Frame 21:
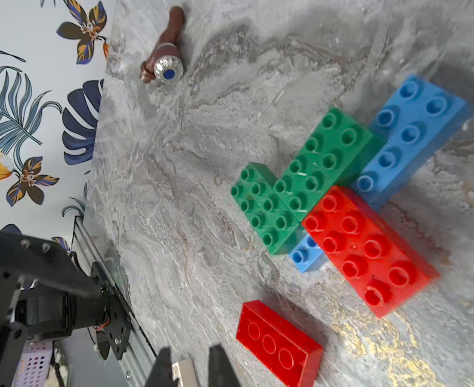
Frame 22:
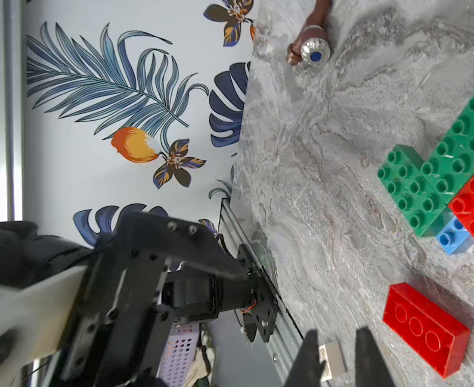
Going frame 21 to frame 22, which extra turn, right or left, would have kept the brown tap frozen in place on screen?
Right
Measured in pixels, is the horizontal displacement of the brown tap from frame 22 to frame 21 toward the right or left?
Left
